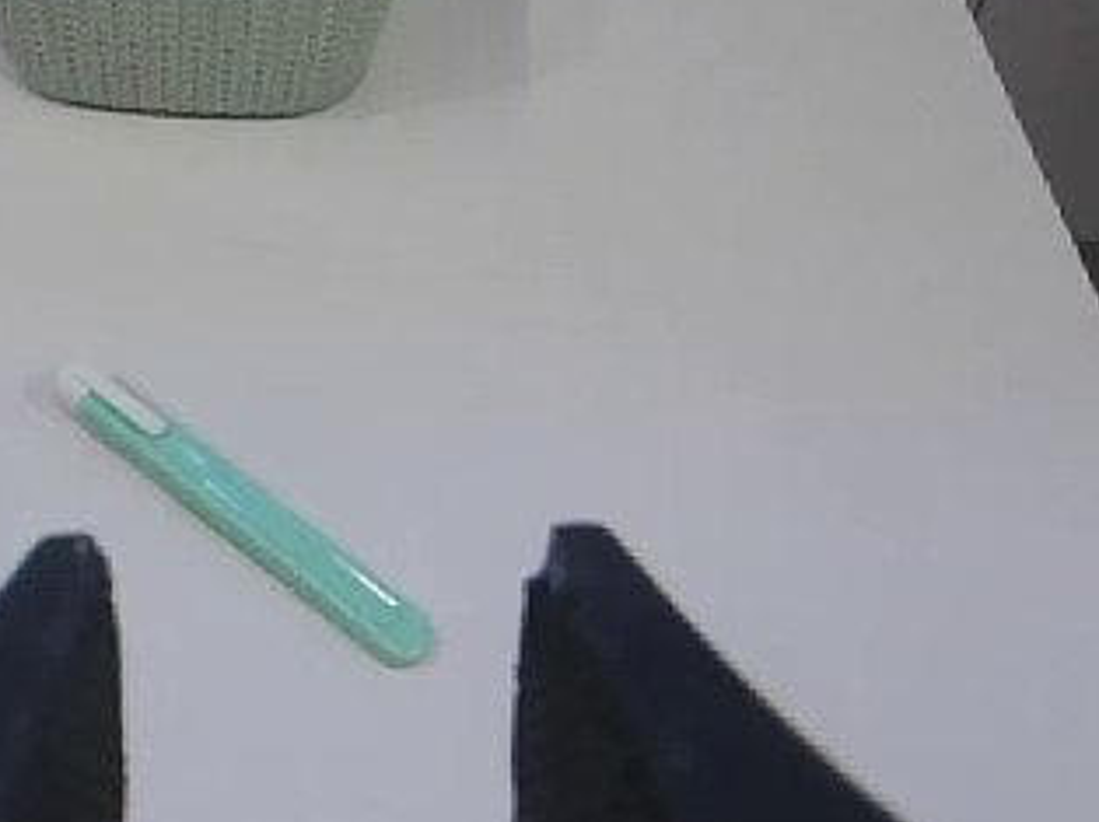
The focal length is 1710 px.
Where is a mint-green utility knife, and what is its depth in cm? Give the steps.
Pixel: (246, 515)
Edges: (67, 371), (426, 656)
Size in pixels = √((426 - 67)² + (656 - 371)²) = 458 px
Real size ≈ 12.7 cm
Depth = focal length × real size / size in pixels = 1710 × 12.7 / 458 = 47.4 cm
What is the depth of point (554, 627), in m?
0.104
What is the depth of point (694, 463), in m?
0.483
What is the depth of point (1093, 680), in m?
0.438
